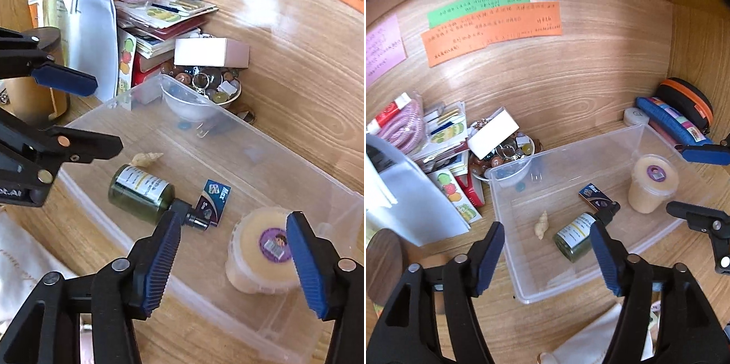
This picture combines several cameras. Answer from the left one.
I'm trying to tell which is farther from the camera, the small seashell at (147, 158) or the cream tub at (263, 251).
Probably the small seashell.
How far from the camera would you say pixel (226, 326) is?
It's roughly 12.7 cm from the lens.
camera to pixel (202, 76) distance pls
About 28.0 cm.
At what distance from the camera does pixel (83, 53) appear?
The camera is 31.2 cm from pixel (83, 53).
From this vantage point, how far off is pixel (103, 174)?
Roughly 26.8 cm from the viewpoint.
